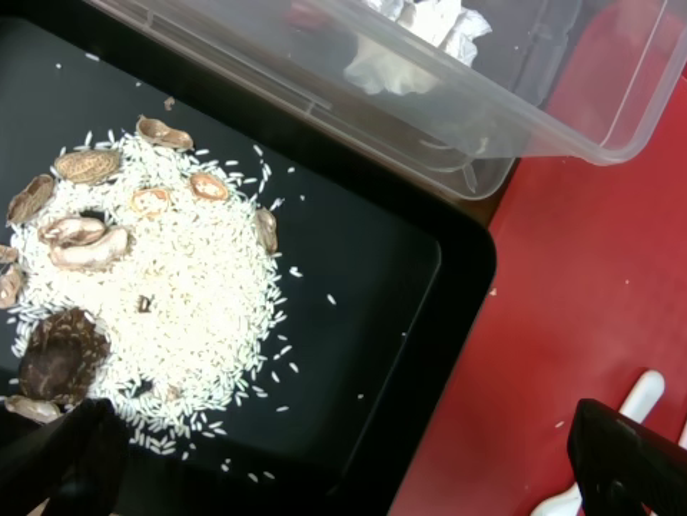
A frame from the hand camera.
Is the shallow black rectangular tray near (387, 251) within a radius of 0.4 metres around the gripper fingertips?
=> yes
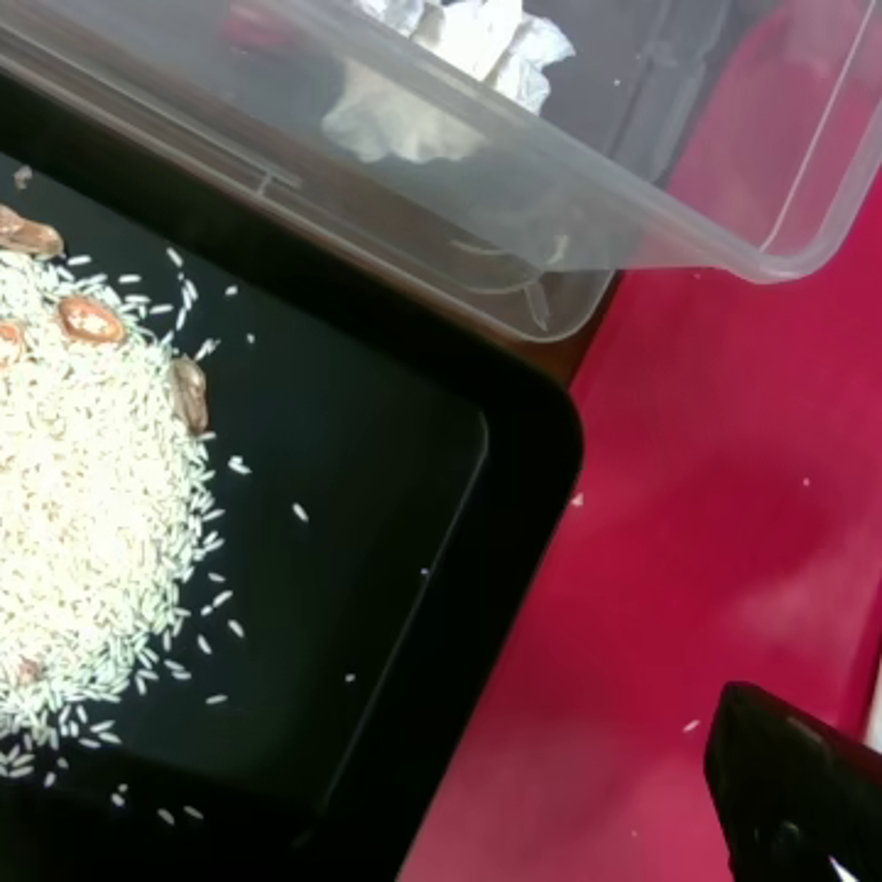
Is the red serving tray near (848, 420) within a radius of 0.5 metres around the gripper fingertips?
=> yes
